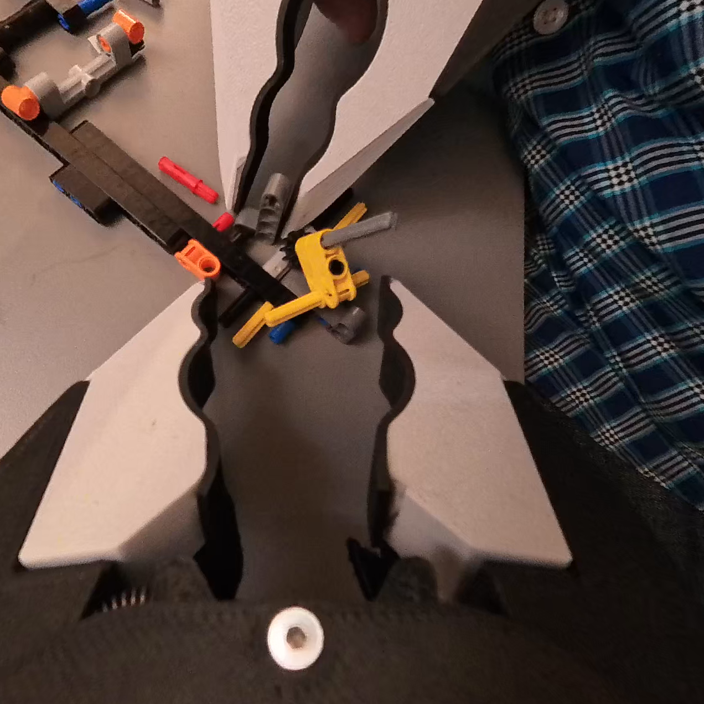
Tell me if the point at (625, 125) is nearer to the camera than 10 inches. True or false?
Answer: True.
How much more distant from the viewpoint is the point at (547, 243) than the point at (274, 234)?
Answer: 1.8 inches.
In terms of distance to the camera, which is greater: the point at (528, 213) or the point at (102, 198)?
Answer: The point at (528, 213).
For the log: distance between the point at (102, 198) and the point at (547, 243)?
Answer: 7.0 inches.
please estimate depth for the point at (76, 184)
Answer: 5.2 inches.
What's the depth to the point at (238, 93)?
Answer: 4.9 inches.
